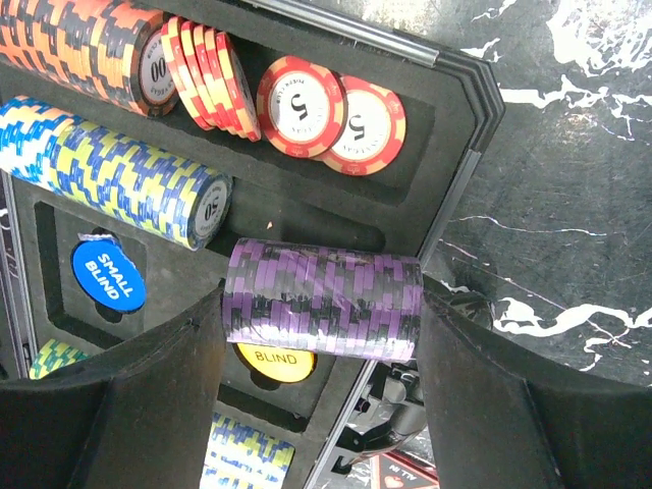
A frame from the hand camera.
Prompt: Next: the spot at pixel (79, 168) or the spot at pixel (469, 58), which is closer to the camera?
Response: The spot at pixel (469, 58) is the nearer one.

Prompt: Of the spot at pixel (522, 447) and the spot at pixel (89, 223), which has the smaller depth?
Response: Closer: the spot at pixel (522, 447)

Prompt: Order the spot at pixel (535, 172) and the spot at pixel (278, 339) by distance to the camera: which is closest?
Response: Should be the spot at pixel (278, 339).

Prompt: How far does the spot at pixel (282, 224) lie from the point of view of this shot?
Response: Looks like 19.6 cm.

